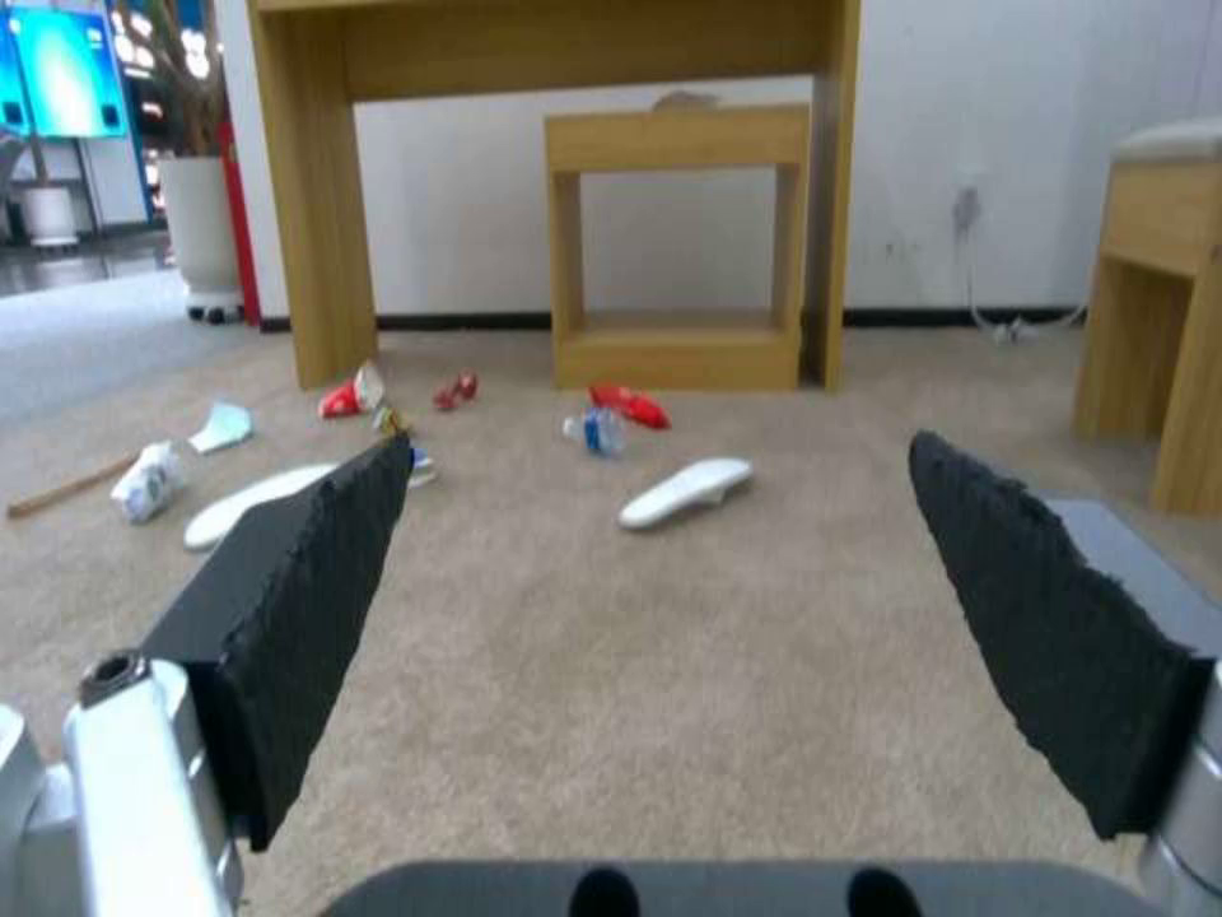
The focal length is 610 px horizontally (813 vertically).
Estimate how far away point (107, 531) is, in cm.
95.1
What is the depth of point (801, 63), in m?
1.551
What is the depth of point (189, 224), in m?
2.317
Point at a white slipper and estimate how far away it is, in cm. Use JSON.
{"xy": [702, 482], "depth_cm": 92.4}
